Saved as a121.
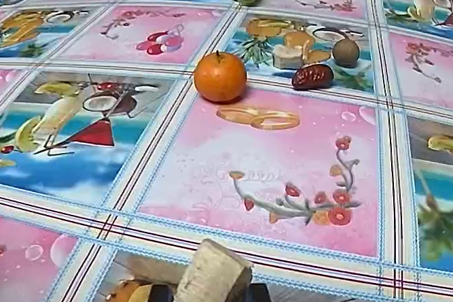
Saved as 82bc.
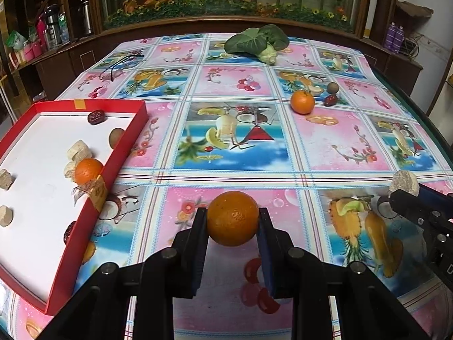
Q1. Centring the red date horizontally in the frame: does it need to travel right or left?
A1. Right.

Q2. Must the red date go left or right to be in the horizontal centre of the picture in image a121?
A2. Left.

